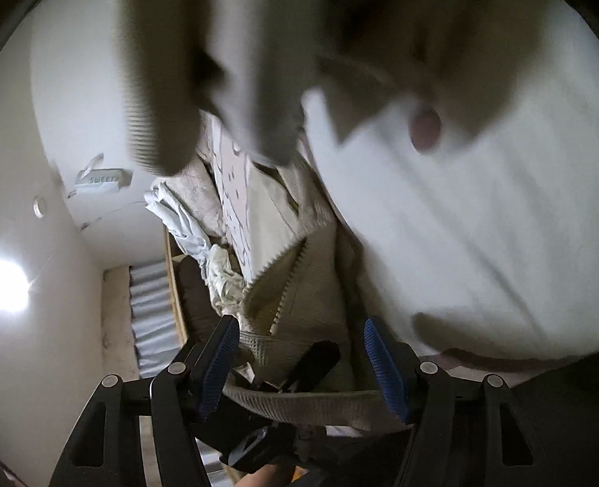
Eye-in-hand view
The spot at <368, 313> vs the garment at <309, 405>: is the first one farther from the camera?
Yes
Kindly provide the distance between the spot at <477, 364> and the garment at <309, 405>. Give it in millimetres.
84
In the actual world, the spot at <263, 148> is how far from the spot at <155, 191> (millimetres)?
1031
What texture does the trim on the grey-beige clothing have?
Ribbed, with fine parallel lines
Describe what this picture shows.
A gripper with two blue-tipped fingers is over a grey-beige zippered garment on a pale sheet, with more cloth piled behind and a bright light on one side.
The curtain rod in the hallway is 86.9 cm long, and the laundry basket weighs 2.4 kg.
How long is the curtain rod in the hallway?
86.9 cm
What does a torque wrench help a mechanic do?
It helps tighten a bolt or nut to a set amount of turning force.
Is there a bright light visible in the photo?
Yes, at the left edge
